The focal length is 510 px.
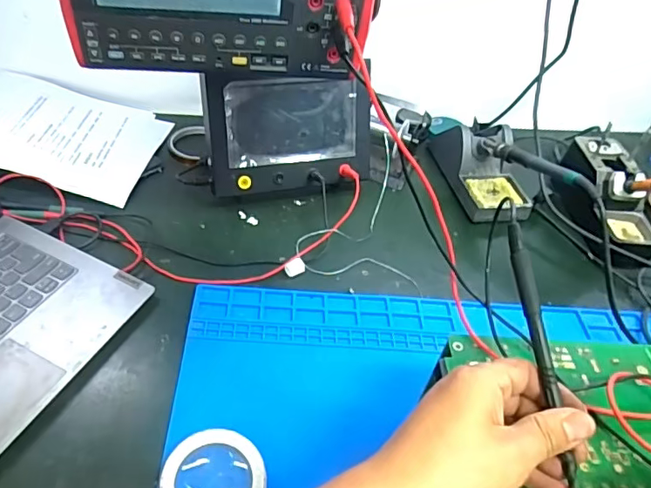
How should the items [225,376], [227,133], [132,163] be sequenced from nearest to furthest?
[225,376] < [227,133] < [132,163]

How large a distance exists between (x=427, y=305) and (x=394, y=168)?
0.238 meters

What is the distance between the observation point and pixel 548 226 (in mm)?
715

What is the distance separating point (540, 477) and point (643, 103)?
1.143 meters

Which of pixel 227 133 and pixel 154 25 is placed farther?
pixel 227 133

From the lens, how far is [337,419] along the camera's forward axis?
444 millimetres

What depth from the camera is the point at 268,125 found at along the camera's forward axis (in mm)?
604

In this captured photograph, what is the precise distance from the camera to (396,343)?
0.525 meters

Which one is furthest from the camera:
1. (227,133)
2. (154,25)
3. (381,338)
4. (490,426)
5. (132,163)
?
(132,163)

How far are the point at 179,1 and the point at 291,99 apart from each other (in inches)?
10.38

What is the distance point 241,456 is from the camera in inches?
15.92

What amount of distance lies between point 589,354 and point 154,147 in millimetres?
589

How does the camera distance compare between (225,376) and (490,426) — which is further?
(225,376)

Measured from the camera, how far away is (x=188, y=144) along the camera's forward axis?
73.5cm

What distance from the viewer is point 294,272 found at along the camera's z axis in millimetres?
576

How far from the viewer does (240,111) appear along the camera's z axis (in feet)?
1.925

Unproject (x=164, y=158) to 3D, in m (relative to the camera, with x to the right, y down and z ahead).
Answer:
(-0.229, -0.122, 0.705)

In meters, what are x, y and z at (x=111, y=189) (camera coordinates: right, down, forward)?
(-0.274, -0.070, 0.632)

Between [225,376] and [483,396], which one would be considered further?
[225,376]

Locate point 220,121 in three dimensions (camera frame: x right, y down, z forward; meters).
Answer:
(-0.123, -0.142, 0.582)

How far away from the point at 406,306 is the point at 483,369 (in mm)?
267

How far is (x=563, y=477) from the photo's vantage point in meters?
0.300

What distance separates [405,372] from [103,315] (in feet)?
0.973
